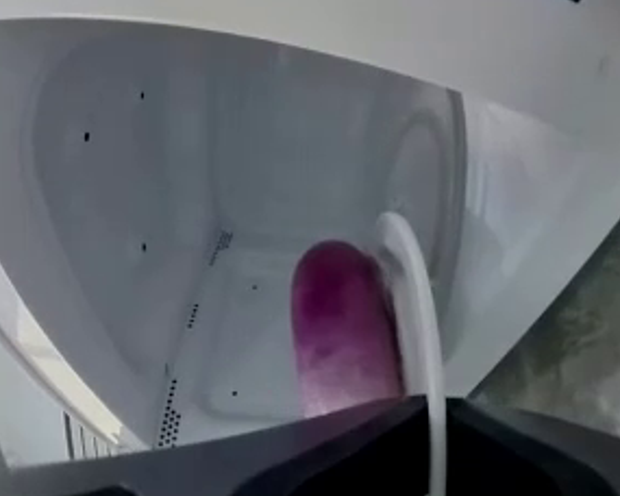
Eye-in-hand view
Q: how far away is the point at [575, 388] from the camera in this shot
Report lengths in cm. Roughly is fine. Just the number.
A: 10
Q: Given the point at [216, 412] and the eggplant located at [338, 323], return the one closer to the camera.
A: eggplant located at [338, 323]
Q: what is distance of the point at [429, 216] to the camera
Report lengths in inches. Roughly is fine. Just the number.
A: 7
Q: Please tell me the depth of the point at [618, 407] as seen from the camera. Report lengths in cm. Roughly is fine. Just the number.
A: 8
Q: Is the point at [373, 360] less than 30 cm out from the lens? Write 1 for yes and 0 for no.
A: 1
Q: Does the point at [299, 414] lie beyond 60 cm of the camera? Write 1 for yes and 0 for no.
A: 0
